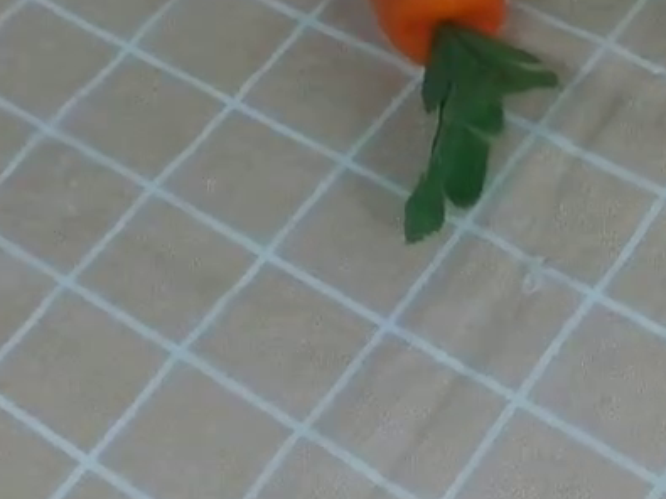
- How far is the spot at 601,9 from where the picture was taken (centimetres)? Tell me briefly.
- Approximately 49.1 cm.
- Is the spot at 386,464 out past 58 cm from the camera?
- No
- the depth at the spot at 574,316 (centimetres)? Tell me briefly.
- Looks like 43.7 cm.
